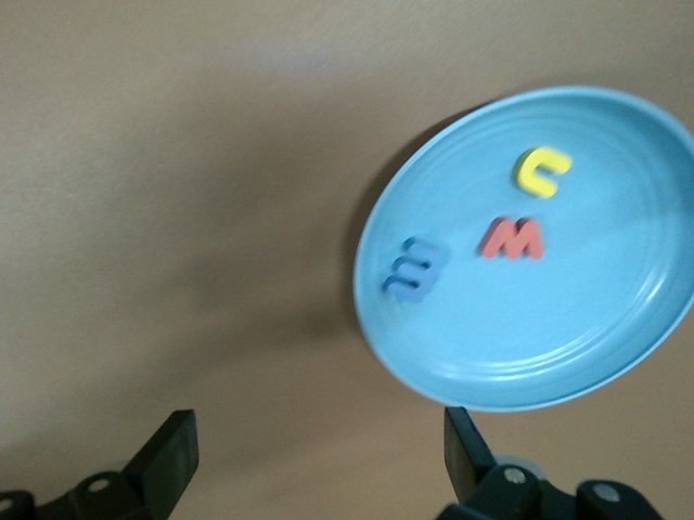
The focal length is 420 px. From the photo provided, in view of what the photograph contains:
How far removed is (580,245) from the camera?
0.813 feet

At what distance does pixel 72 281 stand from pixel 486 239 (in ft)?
0.819

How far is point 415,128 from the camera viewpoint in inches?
8.69

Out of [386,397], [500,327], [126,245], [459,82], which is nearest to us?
[459,82]

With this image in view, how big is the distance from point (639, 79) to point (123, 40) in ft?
0.847

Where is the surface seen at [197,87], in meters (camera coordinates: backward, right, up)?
(-0.210, -0.076, 0.088)

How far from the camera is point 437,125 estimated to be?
22.0 cm

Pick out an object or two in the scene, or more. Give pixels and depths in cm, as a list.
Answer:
- blue plate (526, 314): 26.7 cm

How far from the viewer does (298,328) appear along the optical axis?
0.894 feet

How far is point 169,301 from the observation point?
0.857 ft

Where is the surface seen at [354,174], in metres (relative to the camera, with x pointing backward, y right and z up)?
(-0.231, 0.003, 0.048)

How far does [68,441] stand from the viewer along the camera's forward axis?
31.0 centimetres

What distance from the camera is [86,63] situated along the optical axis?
20.4cm

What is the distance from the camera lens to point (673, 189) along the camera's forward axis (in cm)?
22.6

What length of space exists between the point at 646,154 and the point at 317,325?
0.210 metres

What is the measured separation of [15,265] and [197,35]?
0.577 feet

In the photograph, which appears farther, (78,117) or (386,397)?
(386,397)

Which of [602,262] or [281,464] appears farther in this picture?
[281,464]
